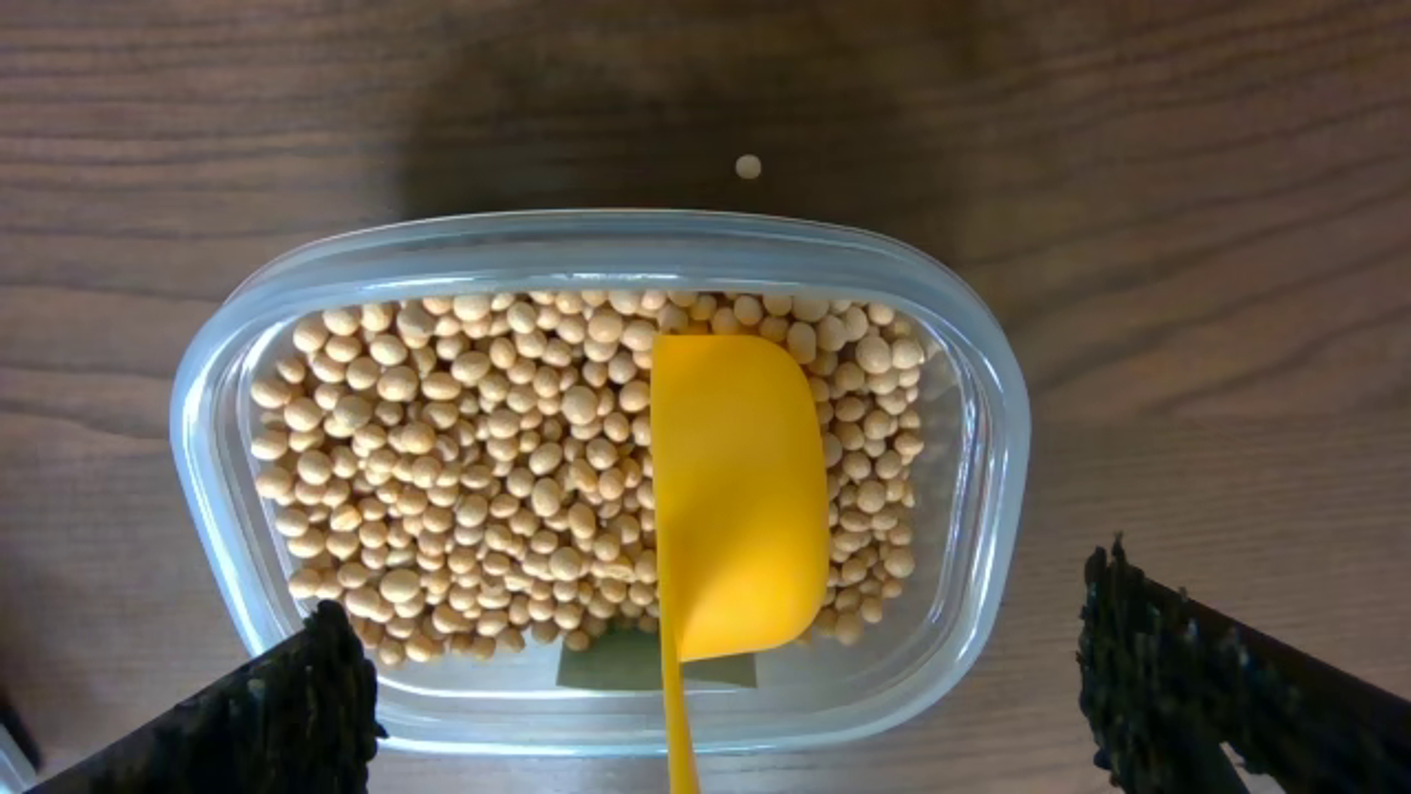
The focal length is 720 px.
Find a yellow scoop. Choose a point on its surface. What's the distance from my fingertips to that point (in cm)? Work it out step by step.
Where the fingertips would meet: at (697, 656), depth ≈ 9.5 cm
Yellow scoop: at (735, 497), depth ≈ 13.3 cm
Forward = object depth - fingertip depth = 13.3 - 9.5 = 3.8 cm
Right of the fingertips ≈ 0.7 cm
Down from the fingertips ≈ -1.6 cm
Straight-line distance = sqrt(forward^2 + right^2 + down^2) = sqrt(3.8^2 + 0.7^2 + (-1.6)^2) = 4.2 cm
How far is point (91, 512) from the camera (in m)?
0.223
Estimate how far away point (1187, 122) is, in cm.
17.6
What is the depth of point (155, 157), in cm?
17.8
